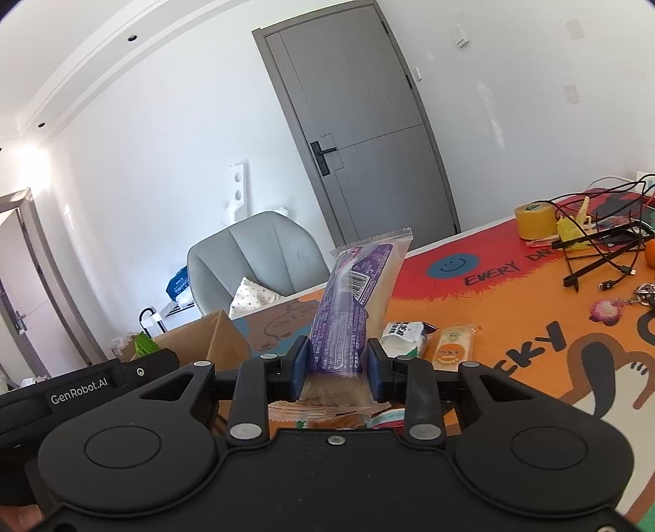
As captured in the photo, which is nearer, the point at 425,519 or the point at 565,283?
the point at 425,519

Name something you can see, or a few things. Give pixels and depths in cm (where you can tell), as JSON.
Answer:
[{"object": "white packet", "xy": [403, 334], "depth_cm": 32.5}, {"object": "orange-faced cracker packet", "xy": [452, 348], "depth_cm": 27.8}, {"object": "pink keyring", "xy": [606, 309]}, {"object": "long purple-and-clear snack packet", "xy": [354, 303]}, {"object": "yellow tape roll", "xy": [534, 221], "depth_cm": 43.8}, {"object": "colourful orange cartoon mat", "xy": [512, 311], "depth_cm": 32.2}]

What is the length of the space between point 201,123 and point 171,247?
91.1 cm

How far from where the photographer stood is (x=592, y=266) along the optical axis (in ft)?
0.988

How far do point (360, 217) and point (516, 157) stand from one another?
1123 millimetres

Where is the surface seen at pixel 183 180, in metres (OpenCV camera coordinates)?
(-1.048, -0.613, 1.850)

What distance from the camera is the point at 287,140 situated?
70.44 inches

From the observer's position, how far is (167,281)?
2.097m

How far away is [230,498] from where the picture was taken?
1.48 inches

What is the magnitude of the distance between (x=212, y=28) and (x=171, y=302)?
6.587 ft

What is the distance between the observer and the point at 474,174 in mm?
1435

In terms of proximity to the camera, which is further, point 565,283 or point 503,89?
point 503,89

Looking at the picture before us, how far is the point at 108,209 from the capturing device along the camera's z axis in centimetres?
188.3

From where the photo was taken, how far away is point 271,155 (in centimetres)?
181.7

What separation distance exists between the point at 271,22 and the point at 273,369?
2.223 m

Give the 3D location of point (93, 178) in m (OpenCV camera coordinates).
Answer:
(-1.943, -0.735, 1.789)

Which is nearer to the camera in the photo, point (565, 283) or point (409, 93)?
point (565, 283)

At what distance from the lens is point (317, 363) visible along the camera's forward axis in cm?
12.1
